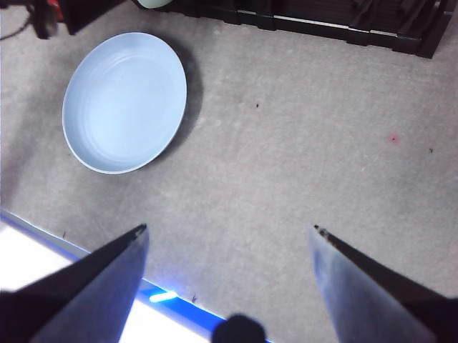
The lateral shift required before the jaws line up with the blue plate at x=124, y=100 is 15.7cm left.
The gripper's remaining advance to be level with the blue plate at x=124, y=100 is 35.6cm.
